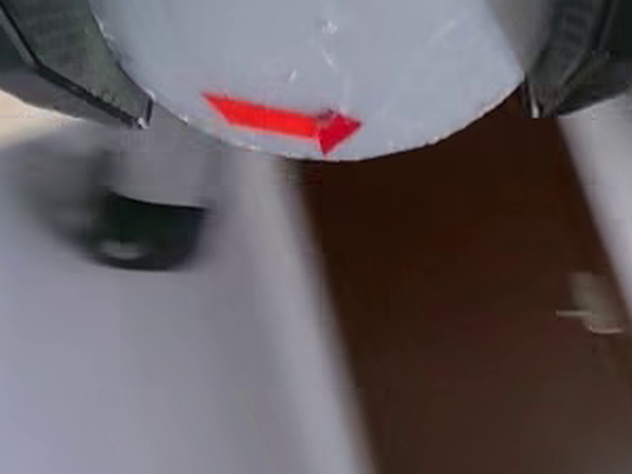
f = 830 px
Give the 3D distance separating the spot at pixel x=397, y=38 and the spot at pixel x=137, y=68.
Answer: ~1.2 inches
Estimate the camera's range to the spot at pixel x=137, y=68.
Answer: ~3.7 inches
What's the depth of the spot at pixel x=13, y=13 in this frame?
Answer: ~2.9 inches
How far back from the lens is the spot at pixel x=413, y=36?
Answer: ~3.3 inches
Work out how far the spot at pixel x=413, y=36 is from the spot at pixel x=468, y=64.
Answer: ~0.3 inches
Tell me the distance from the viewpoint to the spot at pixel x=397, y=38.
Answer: ~3.3 inches
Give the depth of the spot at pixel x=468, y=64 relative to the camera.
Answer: ~3.4 inches
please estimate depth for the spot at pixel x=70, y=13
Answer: ~3.3 inches
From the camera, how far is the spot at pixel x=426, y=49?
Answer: ~3.4 inches
